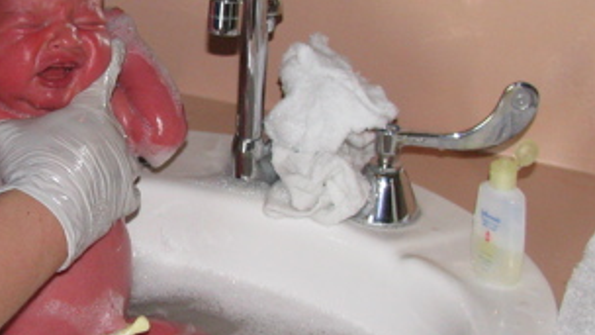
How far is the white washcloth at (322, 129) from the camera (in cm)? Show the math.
Endpoints: (326, 37), (326, 225)
Actual span ≈ 18.8 cm
Span in pixels = 225 − 37 = 188 px
Focal length ≈ 1320 px
Distance from the camera = focal length × actual span ÷ span in pixels = 1320 × 18.8 ÷ 188 = 132.0 cm
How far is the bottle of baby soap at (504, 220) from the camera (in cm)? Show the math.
Endpoints: (519, 141), (501, 284)
Actual span ≈ 13.4 cm
Span in pixels = √((519 − 501)² + (284 − 141)²) = 144 px
Distance from the camera = focal length × actual span ÷ span in pixels = 1320 × 13.4 ÷ 144 = 122.8 cm
